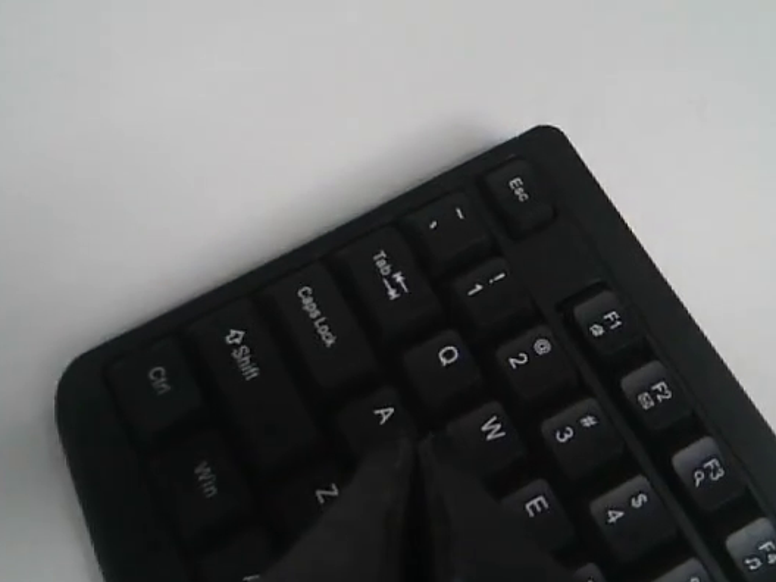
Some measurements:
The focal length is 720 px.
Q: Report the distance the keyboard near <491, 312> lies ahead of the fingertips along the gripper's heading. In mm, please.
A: 53mm
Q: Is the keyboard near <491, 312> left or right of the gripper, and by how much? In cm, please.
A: right by 1.9cm
